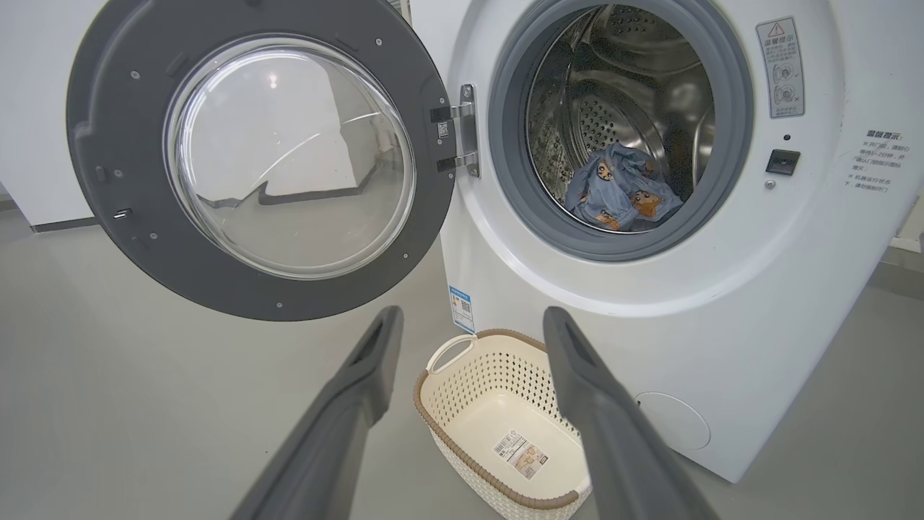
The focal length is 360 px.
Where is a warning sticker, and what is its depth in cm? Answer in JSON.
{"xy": [515, 448], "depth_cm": 55.3}
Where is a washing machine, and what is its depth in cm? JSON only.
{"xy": [299, 132], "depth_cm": 39.1}
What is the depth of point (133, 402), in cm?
71.8
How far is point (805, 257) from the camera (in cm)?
29.9
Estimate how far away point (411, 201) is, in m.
0.52
